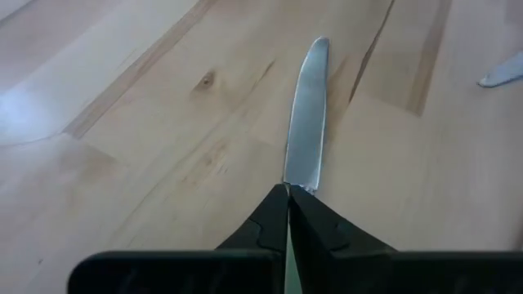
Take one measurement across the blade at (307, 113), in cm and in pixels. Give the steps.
True span ≈ 1.9 cm
Endpoints: (292, 112), (324, 115)
Apparent span = √((324 − 292)² + (115 − 112)²) = 32 px
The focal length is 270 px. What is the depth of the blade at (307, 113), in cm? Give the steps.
Distance from the camera = focal length × true span / apparent span = 270 × 1.9 / 32 = 16.0 cm
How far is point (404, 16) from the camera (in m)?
0.208
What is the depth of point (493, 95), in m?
0.177
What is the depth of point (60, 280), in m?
0.110
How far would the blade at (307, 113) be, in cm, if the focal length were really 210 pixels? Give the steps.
Distance from the camera = focal length × true span / apparent span = 210 × 1.9 / 32 = 12.5 cm
